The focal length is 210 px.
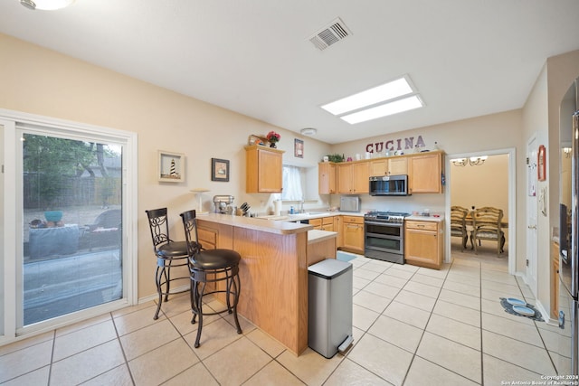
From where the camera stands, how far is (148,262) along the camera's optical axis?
2.71 meters

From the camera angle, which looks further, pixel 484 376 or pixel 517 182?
pixel 517 182

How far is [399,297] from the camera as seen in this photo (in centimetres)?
275

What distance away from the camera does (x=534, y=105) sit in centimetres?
277

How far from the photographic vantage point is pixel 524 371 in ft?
5.17

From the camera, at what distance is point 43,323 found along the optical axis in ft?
6.86

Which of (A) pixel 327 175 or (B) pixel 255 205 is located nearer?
(B) pixel 255 205

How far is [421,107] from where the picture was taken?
3455 mm

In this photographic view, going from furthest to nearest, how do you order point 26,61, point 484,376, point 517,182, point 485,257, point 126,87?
point 485,257
point 517,182
point 126,87
point 26,61
point 484,376

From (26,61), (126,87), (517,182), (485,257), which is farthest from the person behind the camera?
(485,257)

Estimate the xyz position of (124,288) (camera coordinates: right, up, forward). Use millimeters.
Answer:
(-1990, -1156, 2572)

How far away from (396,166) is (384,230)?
1404mm

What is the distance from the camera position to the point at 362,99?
10.6ft

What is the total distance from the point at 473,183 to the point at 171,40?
757cm

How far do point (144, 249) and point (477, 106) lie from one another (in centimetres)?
534

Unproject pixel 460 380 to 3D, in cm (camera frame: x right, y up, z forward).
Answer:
(121, -133, 152)

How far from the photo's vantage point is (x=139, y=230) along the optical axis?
104 inches

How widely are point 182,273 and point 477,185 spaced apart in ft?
24.6

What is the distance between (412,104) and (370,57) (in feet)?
5.17

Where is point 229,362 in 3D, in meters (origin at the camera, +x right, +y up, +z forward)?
(-0.48, -1.34, 1.69)

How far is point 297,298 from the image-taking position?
1729 millimetres

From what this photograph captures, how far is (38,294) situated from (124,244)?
2.59ft

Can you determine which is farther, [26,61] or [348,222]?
[348,222]
